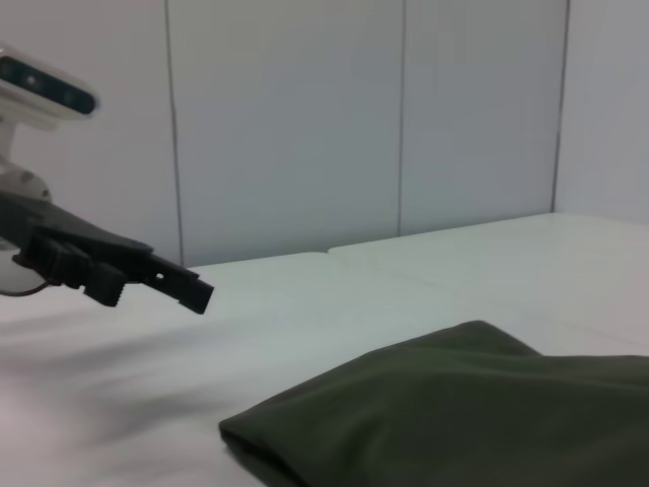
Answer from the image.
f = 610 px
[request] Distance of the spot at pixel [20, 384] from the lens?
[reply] ~493 millimeters
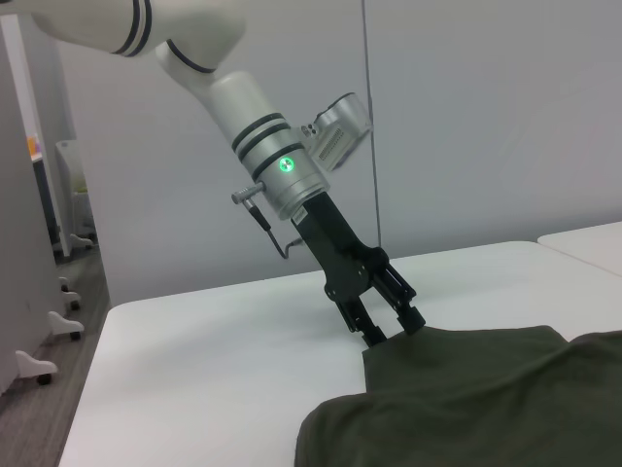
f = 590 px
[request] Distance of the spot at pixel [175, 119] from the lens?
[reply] ~785 millimeters
